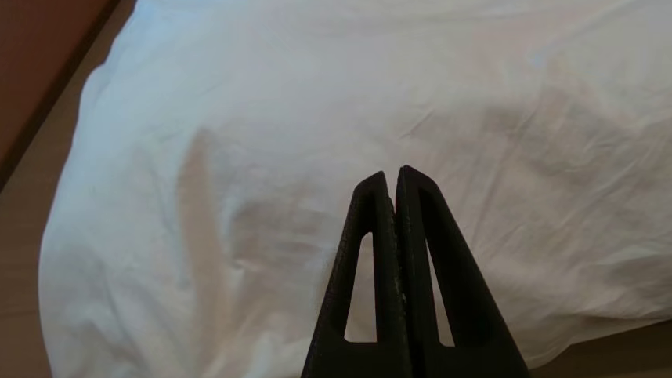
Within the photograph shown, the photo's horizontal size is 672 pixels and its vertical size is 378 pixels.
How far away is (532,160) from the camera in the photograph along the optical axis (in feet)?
1.167

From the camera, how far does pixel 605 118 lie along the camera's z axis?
34.7 cm

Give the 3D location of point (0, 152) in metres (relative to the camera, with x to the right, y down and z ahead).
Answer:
(-0.866, -0.093, 1.344)

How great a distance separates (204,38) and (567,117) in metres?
0.301

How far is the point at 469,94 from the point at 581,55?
90 mm

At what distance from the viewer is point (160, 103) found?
16.51 inches

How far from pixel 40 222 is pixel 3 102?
39.6 cm

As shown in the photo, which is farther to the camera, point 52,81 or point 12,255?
point 52,81

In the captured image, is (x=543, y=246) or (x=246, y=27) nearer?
(x=543, y=246)

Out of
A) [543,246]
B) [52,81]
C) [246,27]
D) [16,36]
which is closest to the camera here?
[543,246]

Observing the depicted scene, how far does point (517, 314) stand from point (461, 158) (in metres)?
0.124

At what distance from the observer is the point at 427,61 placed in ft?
1.247

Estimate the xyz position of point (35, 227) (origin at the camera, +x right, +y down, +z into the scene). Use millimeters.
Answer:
(-699, 89, 1205)

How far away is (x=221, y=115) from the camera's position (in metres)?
0.389

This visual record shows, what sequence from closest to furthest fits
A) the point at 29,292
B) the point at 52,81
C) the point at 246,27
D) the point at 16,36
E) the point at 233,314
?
the point at 233,314, the point at 246,27, the point at 29,292, the point at 16,36, the point at 52,81

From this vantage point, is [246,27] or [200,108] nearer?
[200,108]

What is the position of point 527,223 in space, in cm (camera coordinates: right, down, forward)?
(13.7, 2.5, 36.2)

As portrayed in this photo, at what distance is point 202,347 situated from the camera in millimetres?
391

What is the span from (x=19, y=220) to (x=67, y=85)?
62.4cm

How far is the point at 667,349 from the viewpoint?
79.5 cm

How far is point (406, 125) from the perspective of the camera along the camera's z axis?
359 millimetres

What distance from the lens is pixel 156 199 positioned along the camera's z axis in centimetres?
40.0

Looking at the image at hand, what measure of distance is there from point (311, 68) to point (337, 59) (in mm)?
21
